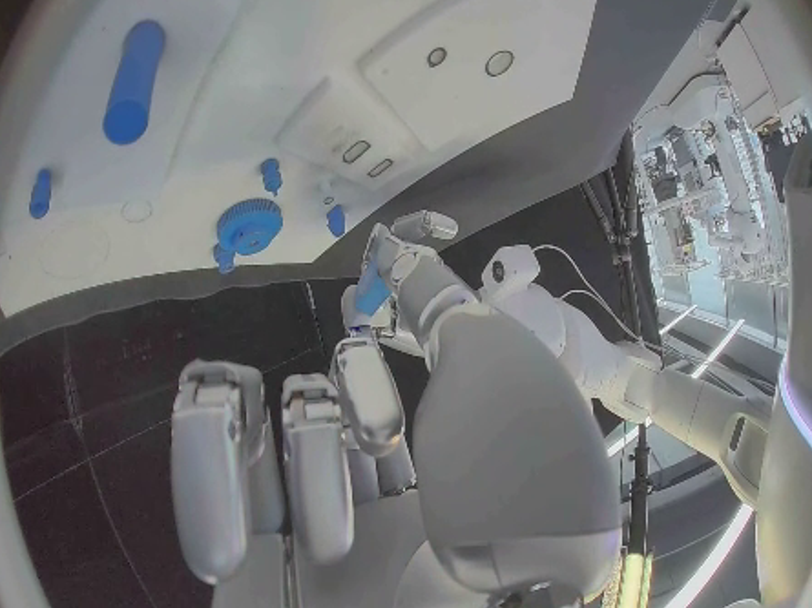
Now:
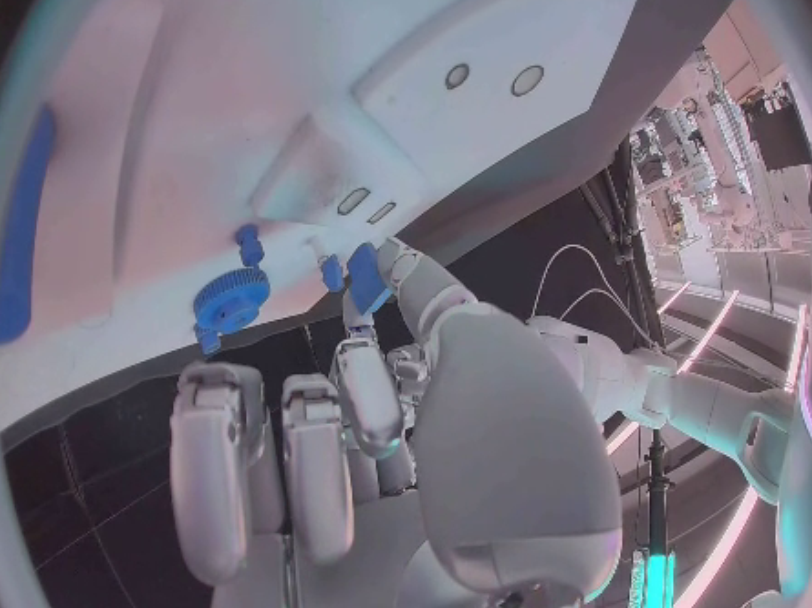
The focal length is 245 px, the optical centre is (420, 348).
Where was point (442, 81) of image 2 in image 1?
[425, 60]
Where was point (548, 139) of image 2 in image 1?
[535, 123]
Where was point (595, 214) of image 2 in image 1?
[596, 213]
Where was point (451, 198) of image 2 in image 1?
[446, 168]
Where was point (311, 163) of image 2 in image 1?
[324, 113]
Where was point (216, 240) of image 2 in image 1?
[246, 164]
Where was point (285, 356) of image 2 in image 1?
[288, 320]
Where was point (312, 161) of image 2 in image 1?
[326, 112]
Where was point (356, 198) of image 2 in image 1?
[359, 149]
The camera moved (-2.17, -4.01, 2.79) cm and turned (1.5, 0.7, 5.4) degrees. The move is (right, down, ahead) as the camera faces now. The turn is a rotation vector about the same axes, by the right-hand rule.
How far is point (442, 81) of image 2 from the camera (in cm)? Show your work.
Same point in image 1: (425, 60)
Lens distortion: too large to triangulate
Estimated depth: about 8.5 cm
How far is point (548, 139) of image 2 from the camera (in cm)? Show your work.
Same point in image 1: (535, 123)
Lens distortion: too large to triangulate
Estimated depth: about 19.7 cm
